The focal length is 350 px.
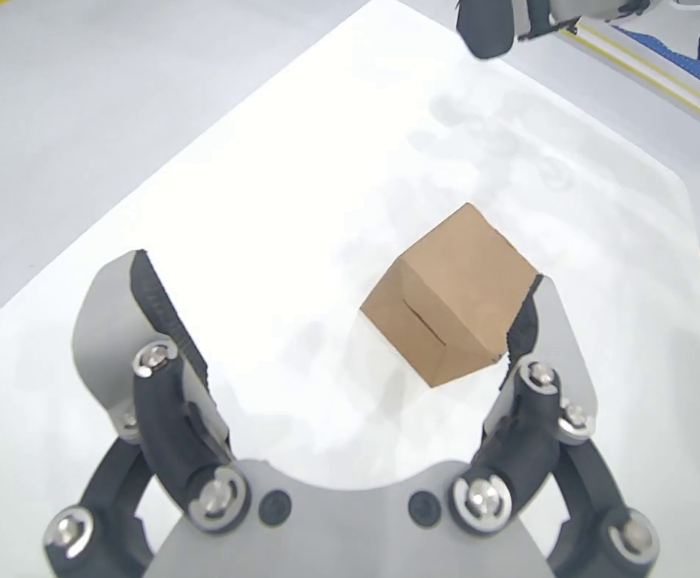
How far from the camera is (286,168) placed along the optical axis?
0.316m

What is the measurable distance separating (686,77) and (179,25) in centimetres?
315.3

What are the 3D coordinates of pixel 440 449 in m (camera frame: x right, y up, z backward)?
(0.063, -0.110, -0.247)

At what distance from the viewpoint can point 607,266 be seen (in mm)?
384

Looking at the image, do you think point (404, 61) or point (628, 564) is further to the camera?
point (404, 61)

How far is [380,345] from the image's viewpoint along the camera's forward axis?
10.55 inches

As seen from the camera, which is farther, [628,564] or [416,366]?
[416,366]

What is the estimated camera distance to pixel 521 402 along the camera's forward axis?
0.268 ft

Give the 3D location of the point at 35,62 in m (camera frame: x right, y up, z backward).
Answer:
(-1.057, 0.752, -1.051)

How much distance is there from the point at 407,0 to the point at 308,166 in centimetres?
221.4

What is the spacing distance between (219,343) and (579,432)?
209mm

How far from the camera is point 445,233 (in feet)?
0.738

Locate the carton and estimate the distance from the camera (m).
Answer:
(452,305), 0.202 m

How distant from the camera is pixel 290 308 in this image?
0.853 feet

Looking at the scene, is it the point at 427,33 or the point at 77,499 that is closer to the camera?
the point at 77,499

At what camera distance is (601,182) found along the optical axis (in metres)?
0.456

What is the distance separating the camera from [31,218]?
0.840 metres

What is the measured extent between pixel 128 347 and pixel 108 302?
12 mm
